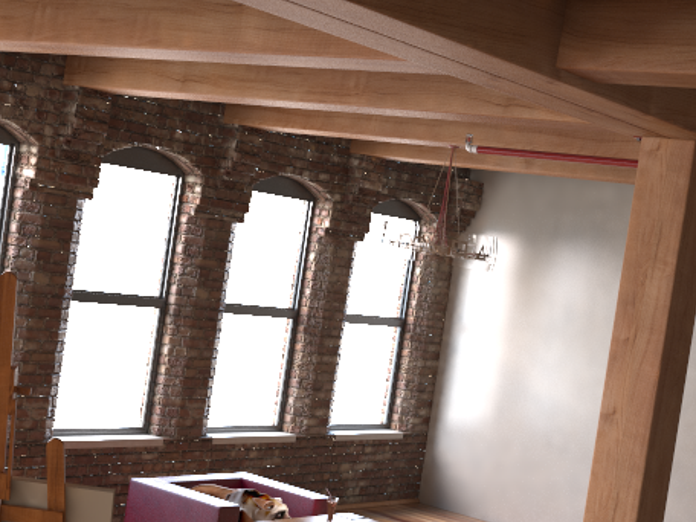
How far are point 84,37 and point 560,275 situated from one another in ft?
20.6

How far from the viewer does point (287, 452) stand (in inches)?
453

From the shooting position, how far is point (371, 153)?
11440mm

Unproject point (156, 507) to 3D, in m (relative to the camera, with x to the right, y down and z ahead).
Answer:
(-1.24, 1.61, 8.98)

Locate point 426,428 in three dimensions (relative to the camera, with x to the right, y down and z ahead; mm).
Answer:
(752, 1604, 12934)

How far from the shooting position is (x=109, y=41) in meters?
6.78

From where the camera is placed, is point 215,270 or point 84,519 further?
point 215,270

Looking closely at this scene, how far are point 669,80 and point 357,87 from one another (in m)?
3.00

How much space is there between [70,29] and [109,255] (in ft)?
11.0

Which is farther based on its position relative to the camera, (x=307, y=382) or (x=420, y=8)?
(x=307, y=382)

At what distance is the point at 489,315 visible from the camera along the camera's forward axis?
12624 millimetres

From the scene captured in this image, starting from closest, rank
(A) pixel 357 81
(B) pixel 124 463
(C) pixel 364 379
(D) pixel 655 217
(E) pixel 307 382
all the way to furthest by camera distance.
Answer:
(D) pixel 655 217, (A) pixel 357 81, (B) pixel 124 463, (E) pixel 307 382, (C) pixel 364 379

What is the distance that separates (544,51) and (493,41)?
0.32 metres

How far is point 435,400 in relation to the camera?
510 inches

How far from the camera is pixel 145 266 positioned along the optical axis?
1040cm

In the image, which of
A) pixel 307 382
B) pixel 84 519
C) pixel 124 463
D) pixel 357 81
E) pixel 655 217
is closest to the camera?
pixel 84 519

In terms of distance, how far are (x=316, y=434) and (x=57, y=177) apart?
3535mm

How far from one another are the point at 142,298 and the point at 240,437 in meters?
1.50

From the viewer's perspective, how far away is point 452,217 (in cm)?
1267

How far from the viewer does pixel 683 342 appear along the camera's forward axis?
6.42 metres

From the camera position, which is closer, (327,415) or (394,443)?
(327,415)

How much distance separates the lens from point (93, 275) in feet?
33.0

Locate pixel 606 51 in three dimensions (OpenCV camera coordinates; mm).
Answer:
(950, -774, 4936)
